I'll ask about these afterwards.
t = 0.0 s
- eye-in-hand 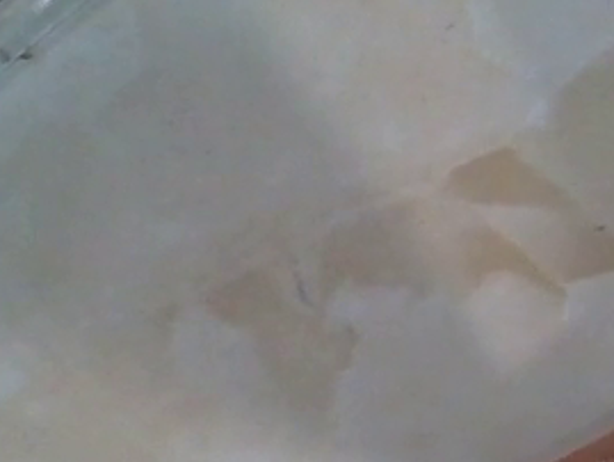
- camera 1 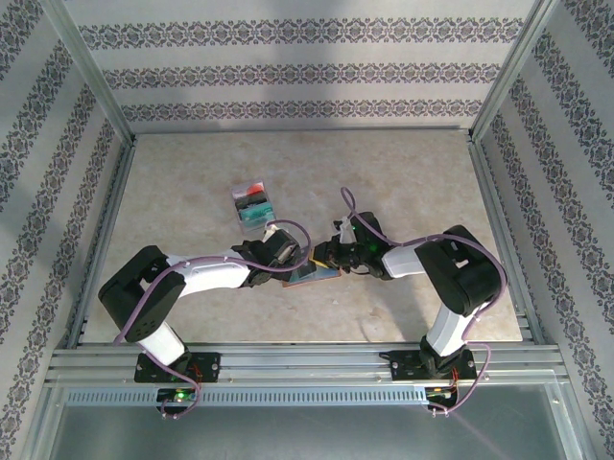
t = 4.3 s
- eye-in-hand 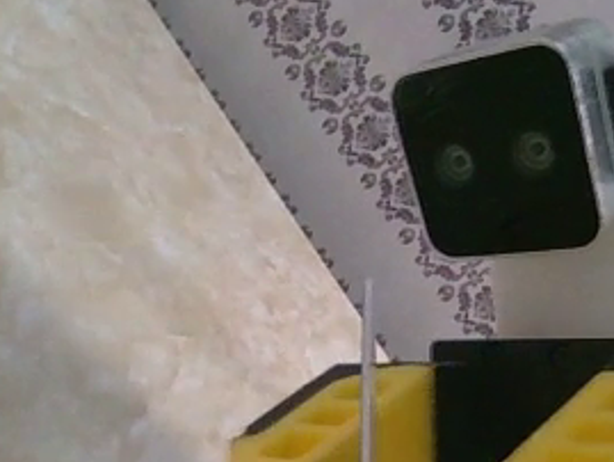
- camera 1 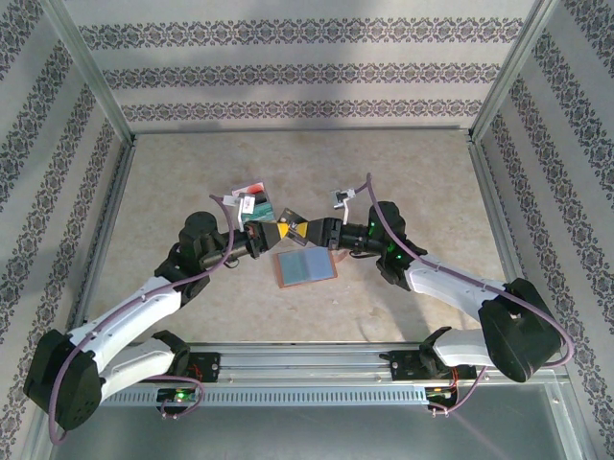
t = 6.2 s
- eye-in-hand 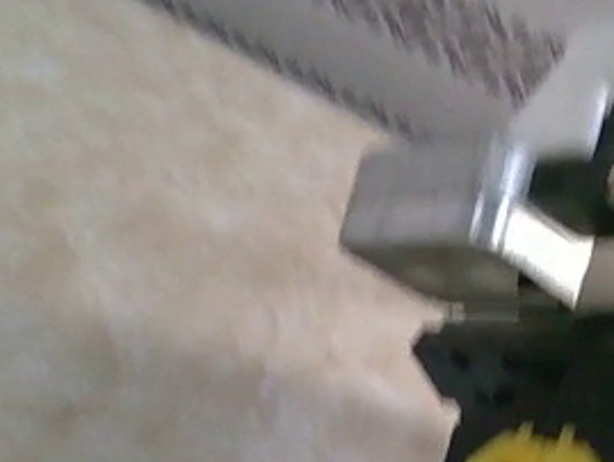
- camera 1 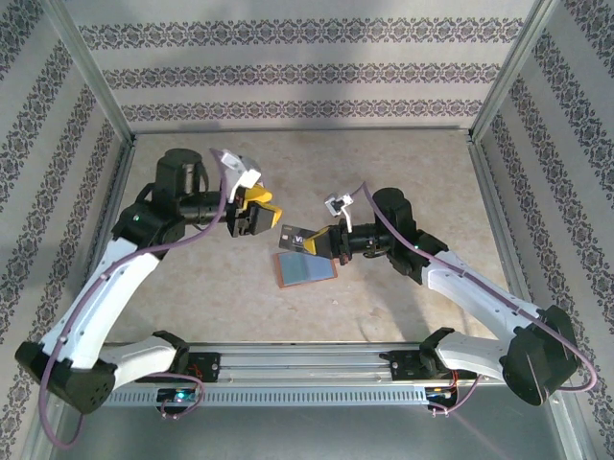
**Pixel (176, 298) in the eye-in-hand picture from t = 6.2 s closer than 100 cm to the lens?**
yes

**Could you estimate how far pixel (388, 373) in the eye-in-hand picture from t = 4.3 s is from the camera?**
Roughly 17.9 cm.

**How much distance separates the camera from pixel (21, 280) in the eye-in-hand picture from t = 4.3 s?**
46.0 cm.

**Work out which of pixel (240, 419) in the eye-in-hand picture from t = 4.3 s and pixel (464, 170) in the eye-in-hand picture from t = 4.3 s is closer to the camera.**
Pixel (464, 170) in the eye-in-hand picture from t = 4.3 s is closer to the camera.

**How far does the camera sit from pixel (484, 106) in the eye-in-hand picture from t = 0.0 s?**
12.0 cm or so.

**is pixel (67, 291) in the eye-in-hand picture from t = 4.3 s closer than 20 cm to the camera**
no

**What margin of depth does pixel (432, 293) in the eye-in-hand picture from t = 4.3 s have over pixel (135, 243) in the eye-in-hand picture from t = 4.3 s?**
Just about 21.9 cm.

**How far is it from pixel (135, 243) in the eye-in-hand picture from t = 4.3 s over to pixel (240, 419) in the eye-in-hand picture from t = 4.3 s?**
Approximately 12.5 cm.

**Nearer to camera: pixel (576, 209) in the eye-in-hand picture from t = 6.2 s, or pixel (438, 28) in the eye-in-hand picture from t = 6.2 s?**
pixel (576, 209) in the eye-in-hand picture from t = 6.2 s

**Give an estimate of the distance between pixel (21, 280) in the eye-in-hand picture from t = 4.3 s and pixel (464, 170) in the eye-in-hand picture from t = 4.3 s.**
The distance is about 32.5 cm.

